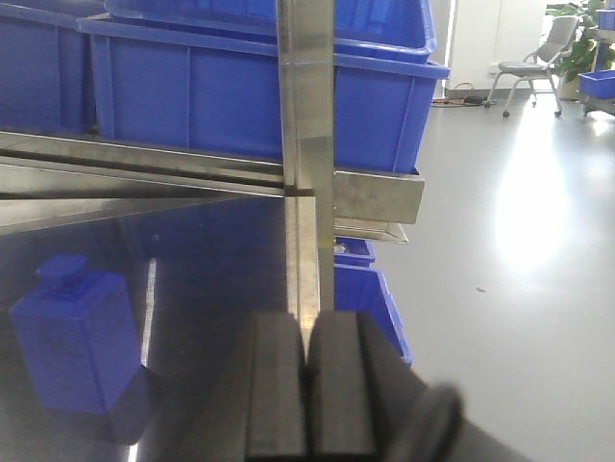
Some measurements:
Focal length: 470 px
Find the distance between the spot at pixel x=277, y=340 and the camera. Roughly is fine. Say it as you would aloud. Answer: Ten centimetres
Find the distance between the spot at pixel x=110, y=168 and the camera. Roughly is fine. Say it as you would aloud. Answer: Sixty-three centimetres
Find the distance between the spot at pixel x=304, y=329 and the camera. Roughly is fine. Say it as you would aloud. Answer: Thirty-eight centimetres
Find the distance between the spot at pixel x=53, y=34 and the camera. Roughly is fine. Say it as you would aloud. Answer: Sixty-five centimetres
